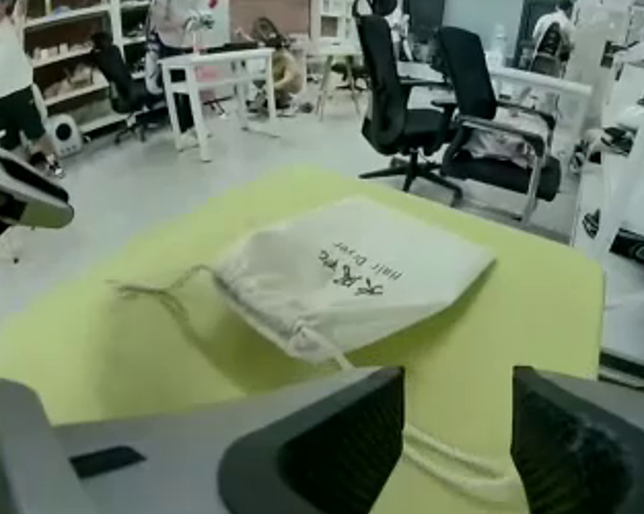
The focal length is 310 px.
1. The surface at column 198, row 360: more than 74 cm from the lens or not? (Y/N)
N
2. Report the depth value at the surface at column 171, row 305. In cm, please. Answer in a sentence.
The surface at column 171, row 305 sits 39 cm from the camera.
3. So how far away from us is the surface at column 579, row 97 in this picture (cm)? Answer in a sentence.
The range from the camera to the surface at column 579, row 97 is 134 cm.
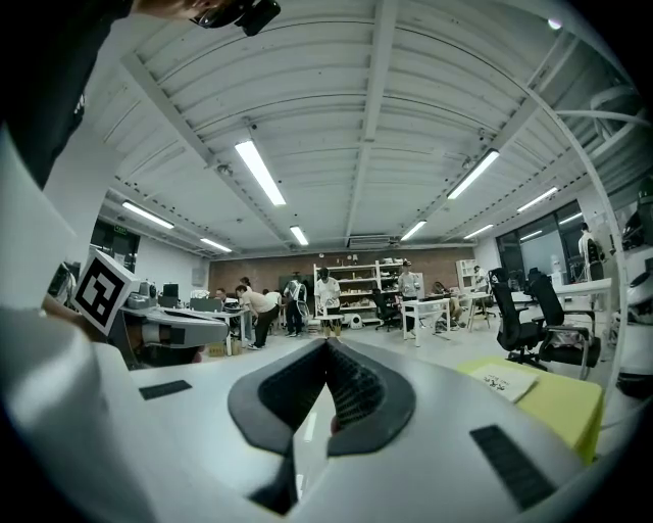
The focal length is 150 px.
4. The surface at column 377, row 212: more than 600 cm from the lens or not? (Y/N)
N
5. Report the depth value at the surface at column 342, row 328. In cm, please. Answer in a sentence.
The surface at column 342, row 328 sits 425 cm from the camera.
6. So how far away from us is the surface at column 371, row 154 in this picture (cm)? Answer in a sentence.
The range from the camera to the surface at column 371, row 154 is 190 cm.
